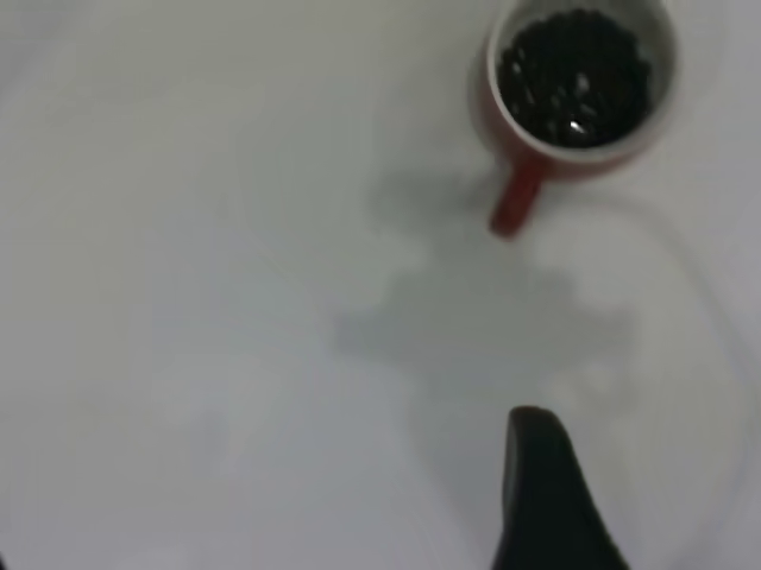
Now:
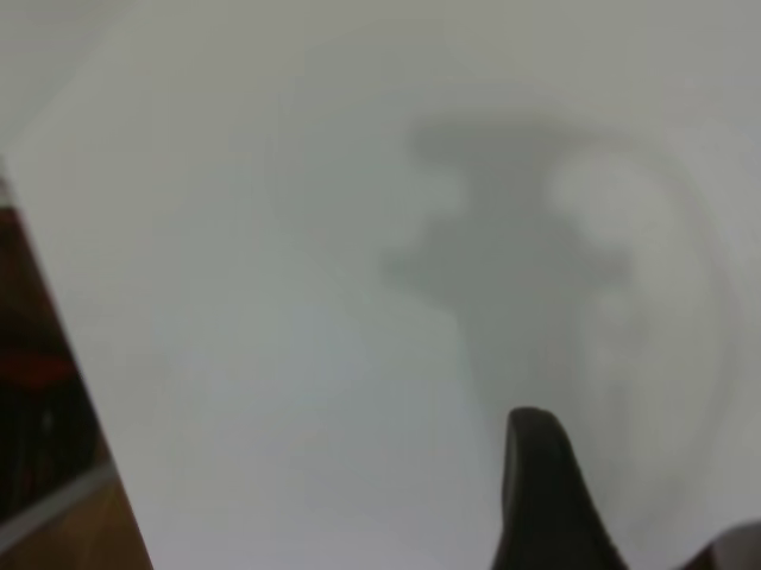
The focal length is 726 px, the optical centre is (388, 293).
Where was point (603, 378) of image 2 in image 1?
[640, 464]
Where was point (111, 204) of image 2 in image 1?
[23, 321]
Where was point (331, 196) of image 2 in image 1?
[285, 280]
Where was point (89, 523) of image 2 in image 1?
out of view
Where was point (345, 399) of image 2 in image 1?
[329, 525]
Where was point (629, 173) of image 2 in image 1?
[637, 215]
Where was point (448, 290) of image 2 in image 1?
[439, 377]
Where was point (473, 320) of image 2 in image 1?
[473, 409]
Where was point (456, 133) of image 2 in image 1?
[424, 190]
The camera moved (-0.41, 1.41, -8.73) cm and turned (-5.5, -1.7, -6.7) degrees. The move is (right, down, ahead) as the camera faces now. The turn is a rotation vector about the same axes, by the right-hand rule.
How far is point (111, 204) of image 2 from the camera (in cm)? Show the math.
In image 1: (23, 321)
Lens distortion: small
Without the rotation = (23, 321) rotated by (5.5, 1.7, 6.7) degrees = (52, 210)
Disparity in x = 52 − 111 = -59 px
Pixels from centre = 52 − 388 = -336 px
Depth = (focal length × move right − pixels from centre × move ahead) ÷ disparity = (726 × (-0.41) − (-336) × (-8.73)) ÷ (-59) = (-297.66 − 2933.28) ÷ (-59) = -3230.94 ÷ (-59) = 54.8 cm
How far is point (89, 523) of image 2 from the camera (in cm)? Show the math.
In image 1: out of view, so can't triangulate
Estimated depth ≈ 190.5 cm
